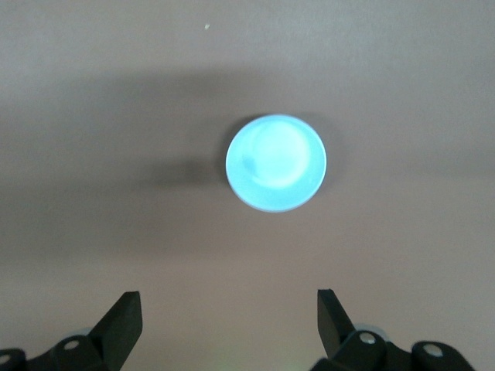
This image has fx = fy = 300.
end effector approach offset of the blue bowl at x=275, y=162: 241 millimetres
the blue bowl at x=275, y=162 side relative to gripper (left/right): right
